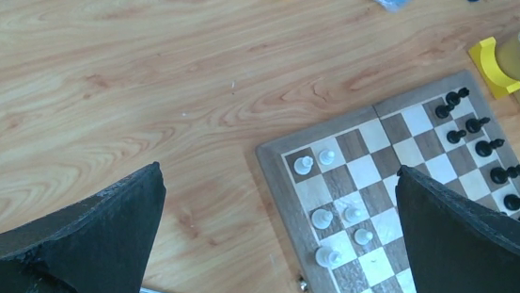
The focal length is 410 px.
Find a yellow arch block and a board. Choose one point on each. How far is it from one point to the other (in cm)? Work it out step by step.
Yellow arch block: pixel (501, 85), depth ≈ 51.4 cm
Board: pixel (388, 136), depth ≈ 45.4 cm
Offset across the image ≈ 17.2 cm
Depth offset = 51.4 - 45.4 = 6.0 cm
Distance = √(offset across the image² + depth offset²) = √(17.2² + 6.0²) = 18.2 cm
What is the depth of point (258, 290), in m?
0.41
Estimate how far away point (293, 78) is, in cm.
48.0
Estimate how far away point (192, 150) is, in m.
0.43
